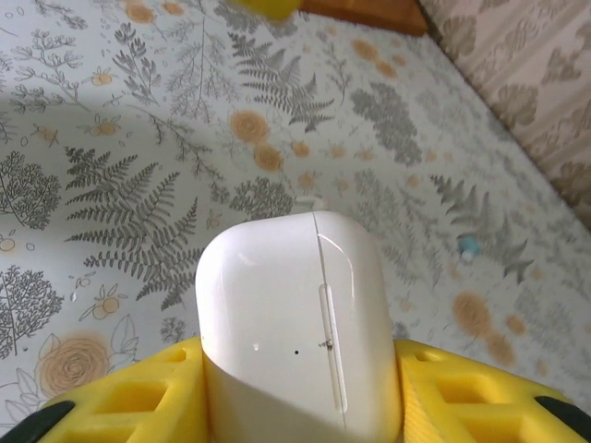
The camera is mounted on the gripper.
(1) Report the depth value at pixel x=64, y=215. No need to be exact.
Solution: about 27cm
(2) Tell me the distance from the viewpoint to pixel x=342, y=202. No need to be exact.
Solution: about 36cm
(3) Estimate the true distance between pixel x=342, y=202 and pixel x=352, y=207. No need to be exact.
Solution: about 1cm
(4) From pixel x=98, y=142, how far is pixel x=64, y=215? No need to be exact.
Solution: about 7cm
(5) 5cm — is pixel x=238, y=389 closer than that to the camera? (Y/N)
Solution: N
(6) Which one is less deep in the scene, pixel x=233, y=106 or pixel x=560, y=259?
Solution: pixel x=233, y=106
